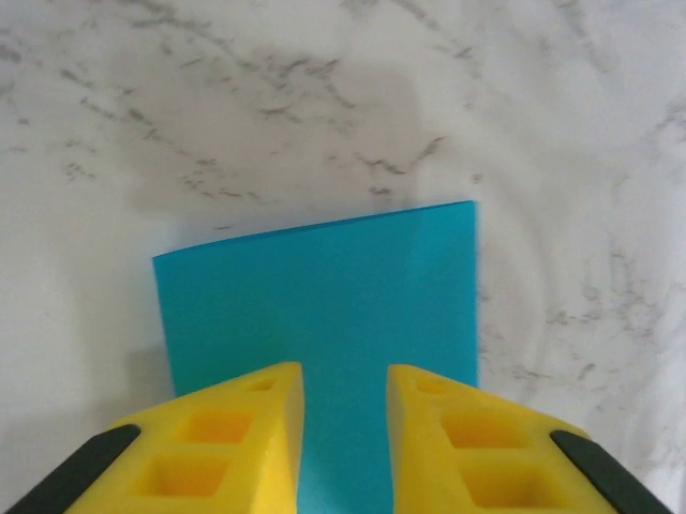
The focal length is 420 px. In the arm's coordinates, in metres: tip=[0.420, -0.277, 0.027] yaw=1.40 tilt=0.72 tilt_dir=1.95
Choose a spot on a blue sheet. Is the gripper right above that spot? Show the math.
Blue sheet: at (348, 299)
Spot straight below the gripper: (316, 366)
Gap right in the image ≈ 0.009 m
Gap up in the image ≈ 0.016 m
Image right, in the arm's axes = (cos(yaw), sin(yaw)) = (cos(1.40), sin(1.40)) = (0.170, 0.985)
Image up, in the arm's axes = (-sin(yaw), cos(yaw)) = (-0.985, 0.170)
Move = gap right × image right + gap up × image up = 0.009 × (0.170, 0.985) + 0.016 × (-0.985, 0.170) = (-0.014, 0.012) m
Target = tip + move = (0.420, -0.277) + (-0.014, 0.012) = (0.406, -0.265) m
Distance to move = √((-0.014)² + 0.012²) = 0.018 m
Lined up (within 0.02 m)? 0.018 < 0.02, so yes
